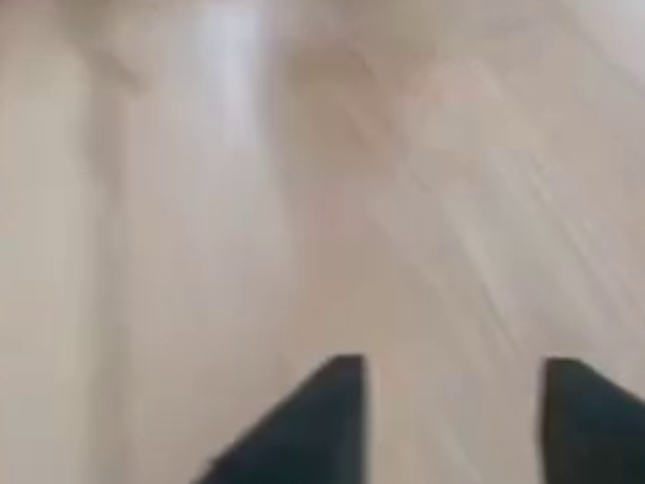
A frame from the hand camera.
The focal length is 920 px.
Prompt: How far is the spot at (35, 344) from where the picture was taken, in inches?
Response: around 8.8 inches

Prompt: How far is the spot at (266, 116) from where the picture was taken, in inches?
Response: around 12.5 inches

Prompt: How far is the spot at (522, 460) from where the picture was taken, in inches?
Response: around 7.5 inches

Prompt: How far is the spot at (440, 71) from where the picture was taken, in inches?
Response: around 13.6 inches

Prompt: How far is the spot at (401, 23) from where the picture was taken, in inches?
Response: around 15.1 inches

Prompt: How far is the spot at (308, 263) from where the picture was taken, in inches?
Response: around 9.7 inches

